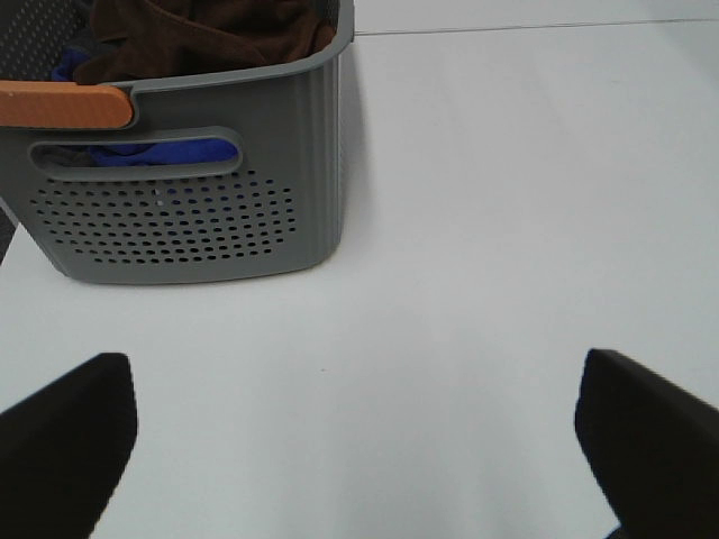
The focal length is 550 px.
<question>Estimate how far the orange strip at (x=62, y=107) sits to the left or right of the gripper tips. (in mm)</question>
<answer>Just about 148 millimeters left.</answer>
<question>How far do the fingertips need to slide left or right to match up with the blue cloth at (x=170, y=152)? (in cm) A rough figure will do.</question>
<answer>Maybe 11 centimeters left.</answer>
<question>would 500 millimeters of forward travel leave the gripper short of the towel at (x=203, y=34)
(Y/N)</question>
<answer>N</answer>
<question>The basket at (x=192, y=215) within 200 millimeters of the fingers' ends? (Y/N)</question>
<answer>N</answer>
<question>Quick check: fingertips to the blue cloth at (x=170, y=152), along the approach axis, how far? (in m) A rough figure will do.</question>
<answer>Approximately 0.24 meters.</answer>
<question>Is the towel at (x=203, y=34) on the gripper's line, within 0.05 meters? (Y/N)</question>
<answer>N</answer>
